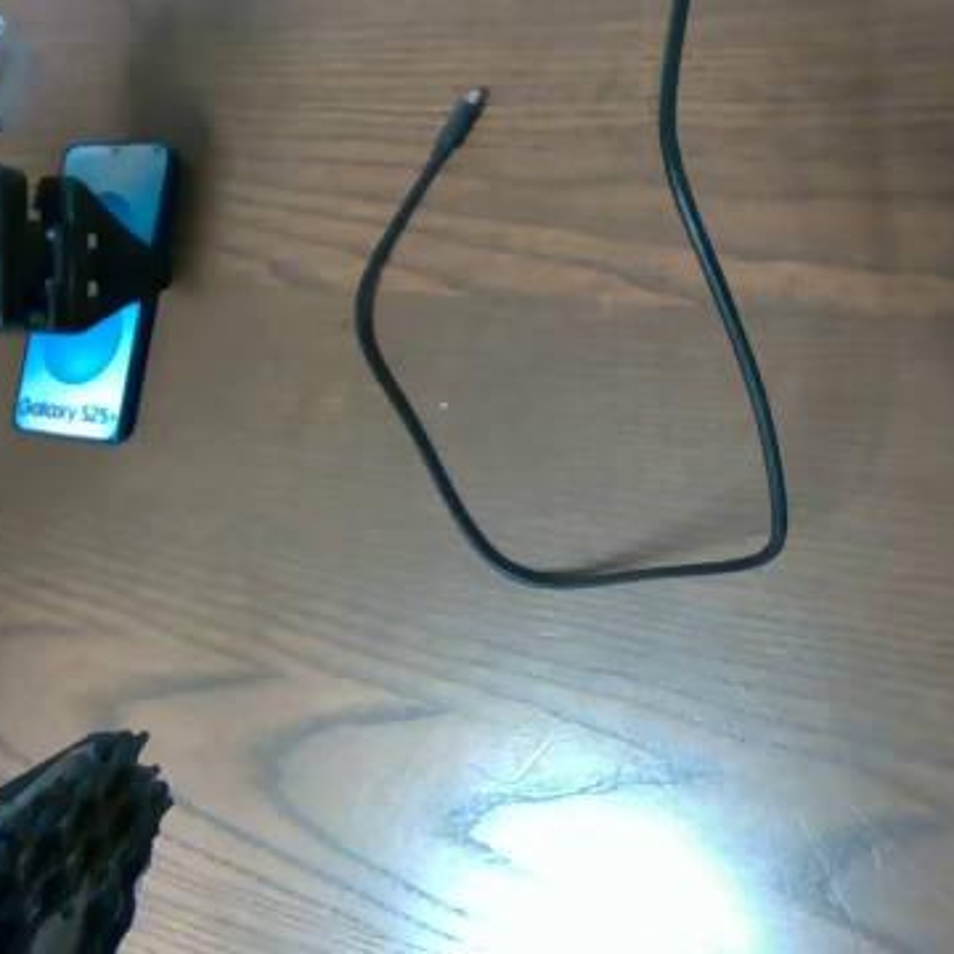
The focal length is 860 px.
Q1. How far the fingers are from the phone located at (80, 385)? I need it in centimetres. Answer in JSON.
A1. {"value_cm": 41.5}

